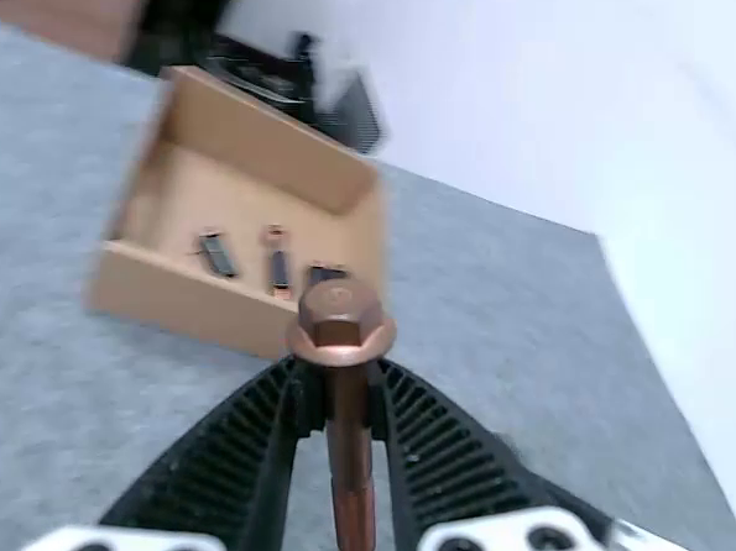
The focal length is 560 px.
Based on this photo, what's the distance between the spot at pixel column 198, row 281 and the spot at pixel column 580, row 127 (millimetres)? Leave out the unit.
602
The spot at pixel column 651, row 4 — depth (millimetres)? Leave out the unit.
687
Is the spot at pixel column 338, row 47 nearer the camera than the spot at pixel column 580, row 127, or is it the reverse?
spot at pixel column 580, row 127
